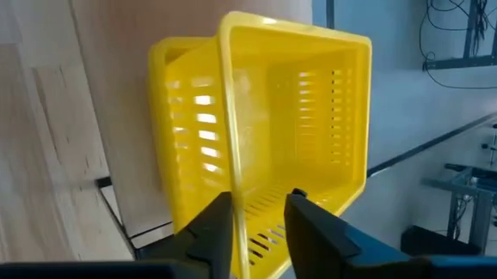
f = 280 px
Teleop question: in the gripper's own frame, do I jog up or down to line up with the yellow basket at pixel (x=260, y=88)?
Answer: up
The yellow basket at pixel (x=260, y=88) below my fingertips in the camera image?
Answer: no
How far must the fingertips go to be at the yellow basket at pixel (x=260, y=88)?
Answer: 130 mm
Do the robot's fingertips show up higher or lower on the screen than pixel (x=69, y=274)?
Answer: higher
